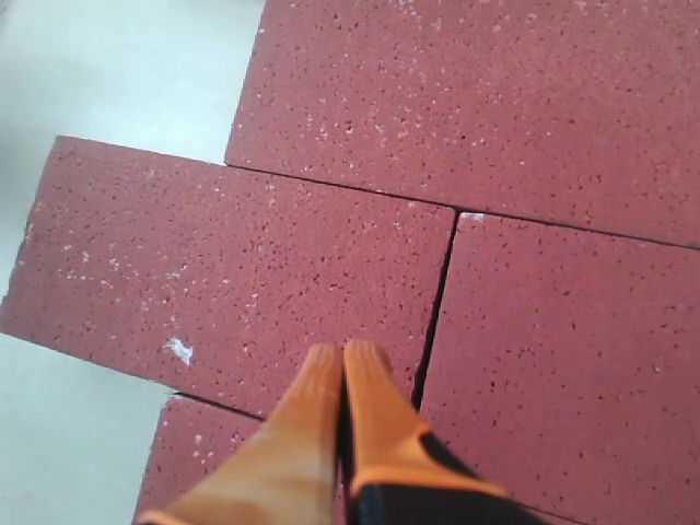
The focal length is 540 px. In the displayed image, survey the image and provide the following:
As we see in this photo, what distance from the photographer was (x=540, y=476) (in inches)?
8.96

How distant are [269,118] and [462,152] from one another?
0.104m

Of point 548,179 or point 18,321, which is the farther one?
point 18,321

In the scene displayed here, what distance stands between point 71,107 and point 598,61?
329 mm

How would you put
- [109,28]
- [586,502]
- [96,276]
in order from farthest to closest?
1. [109,28]
2. [96,276]
3. [586,502]

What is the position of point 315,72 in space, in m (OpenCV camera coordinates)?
(-0.018, -0.088, 0.287)

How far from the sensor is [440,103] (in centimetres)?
26.6

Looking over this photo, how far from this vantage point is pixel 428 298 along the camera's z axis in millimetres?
252

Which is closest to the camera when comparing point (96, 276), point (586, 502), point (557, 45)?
point (586, 502)

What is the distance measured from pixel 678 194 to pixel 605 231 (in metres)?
0.033

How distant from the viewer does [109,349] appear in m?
0.291

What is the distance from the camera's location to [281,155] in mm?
285

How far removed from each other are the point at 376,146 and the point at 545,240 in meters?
0.092

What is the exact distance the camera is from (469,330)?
244mm

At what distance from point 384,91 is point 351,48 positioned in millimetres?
31

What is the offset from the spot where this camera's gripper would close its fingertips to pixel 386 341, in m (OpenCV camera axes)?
(0.018, 0.017, 0.134)

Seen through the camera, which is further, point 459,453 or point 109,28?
point 109,28

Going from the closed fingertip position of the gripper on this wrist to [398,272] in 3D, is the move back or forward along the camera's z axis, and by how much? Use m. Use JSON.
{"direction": "forward", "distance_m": 0.137}

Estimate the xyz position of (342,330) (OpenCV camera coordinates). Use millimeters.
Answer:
(-3, 44, 260)

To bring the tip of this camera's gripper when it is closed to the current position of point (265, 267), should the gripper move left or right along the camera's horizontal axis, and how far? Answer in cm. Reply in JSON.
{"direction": "left", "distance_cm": 4.2}

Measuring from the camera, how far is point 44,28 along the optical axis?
0.391 meters

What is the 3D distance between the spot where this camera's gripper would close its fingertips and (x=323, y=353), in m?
0.016

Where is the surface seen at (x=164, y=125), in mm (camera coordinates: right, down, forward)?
(-119, -74, 352)

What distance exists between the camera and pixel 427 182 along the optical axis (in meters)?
0.261

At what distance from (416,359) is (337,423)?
0.166 metres

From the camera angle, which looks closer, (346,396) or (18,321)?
(346,396)

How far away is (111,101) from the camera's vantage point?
366mm
